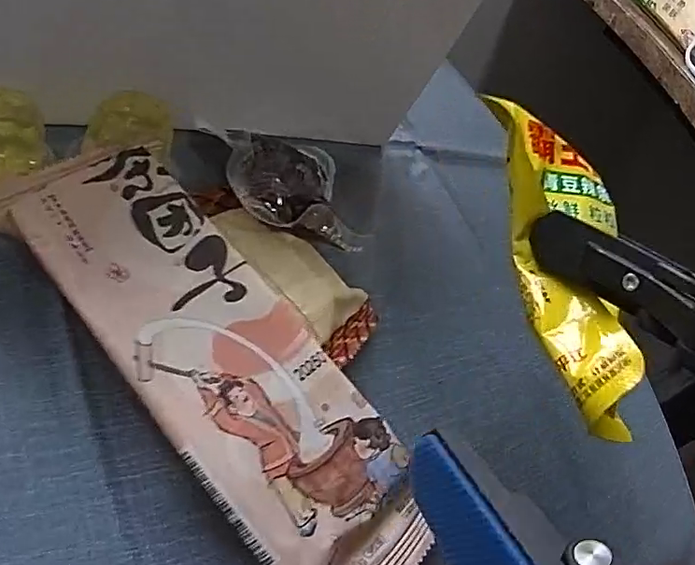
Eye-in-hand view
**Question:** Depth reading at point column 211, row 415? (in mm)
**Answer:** Maybe 156 mm.

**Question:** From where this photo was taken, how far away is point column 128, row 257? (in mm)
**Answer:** Approximately 168 mm.

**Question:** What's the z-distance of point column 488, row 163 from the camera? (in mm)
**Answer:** It's 369 mm away.

